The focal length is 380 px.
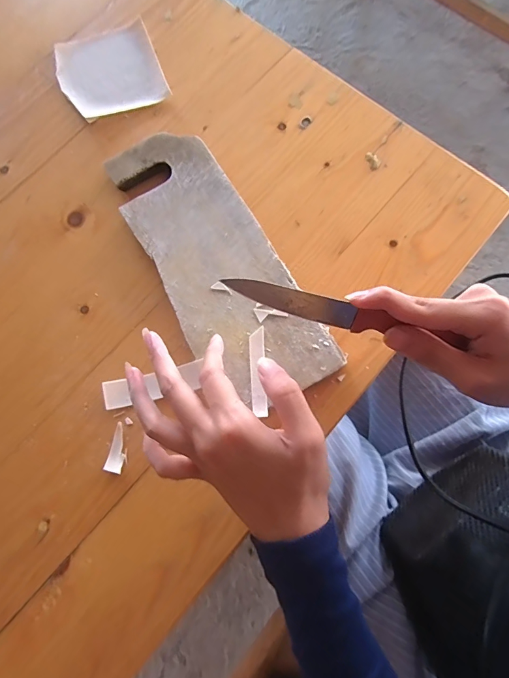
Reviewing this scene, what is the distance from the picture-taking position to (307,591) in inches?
9.19

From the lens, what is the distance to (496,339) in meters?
0.224

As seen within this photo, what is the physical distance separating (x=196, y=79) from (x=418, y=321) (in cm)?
32.4

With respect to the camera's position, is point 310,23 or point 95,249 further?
point 310,23

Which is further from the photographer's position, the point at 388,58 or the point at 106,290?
the point at 388,58

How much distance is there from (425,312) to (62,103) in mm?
387

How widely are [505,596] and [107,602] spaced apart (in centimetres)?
27.9

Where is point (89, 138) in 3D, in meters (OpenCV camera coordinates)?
(-0.156, -0.190, 0.363)

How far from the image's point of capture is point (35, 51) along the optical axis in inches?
15.43

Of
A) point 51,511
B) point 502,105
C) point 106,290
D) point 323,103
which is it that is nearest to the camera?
point 51,511

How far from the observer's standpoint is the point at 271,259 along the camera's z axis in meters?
0.322

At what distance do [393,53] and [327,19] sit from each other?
255 mm

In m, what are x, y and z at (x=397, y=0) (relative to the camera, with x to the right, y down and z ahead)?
(0.466, -1.107, 1.252)

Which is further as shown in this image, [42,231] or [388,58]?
[388,58]

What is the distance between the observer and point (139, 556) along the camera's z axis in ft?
0.937

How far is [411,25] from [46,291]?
149.0 centimetres

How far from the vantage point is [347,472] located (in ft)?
1.247

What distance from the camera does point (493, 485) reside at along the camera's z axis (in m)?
0.331

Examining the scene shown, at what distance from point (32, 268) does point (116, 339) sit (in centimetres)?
10.1

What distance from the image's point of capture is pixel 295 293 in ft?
0.787

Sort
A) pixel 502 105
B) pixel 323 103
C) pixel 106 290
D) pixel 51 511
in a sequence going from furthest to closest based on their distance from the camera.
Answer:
pixel 502 105, pixel 323 103, pixel 106 290, pixel 51 511

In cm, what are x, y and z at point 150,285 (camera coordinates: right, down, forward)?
(-9.1, -4.7, 33.6)

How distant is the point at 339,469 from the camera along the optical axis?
0.382 meters
